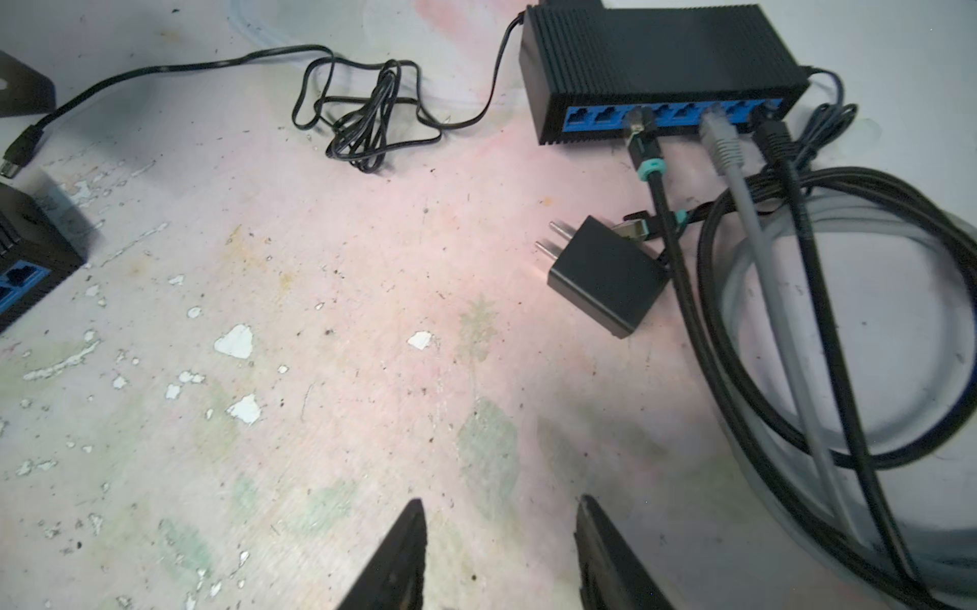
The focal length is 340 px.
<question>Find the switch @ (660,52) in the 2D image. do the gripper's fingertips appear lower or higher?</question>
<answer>lower</answer>
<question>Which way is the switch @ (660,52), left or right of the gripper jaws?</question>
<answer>right</answer>
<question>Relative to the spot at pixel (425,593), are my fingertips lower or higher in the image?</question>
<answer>higher</answer>
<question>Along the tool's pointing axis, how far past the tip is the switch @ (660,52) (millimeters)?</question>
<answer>156 millimeters</answer>
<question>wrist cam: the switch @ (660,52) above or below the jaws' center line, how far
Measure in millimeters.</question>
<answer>123 millimeters up</answer>
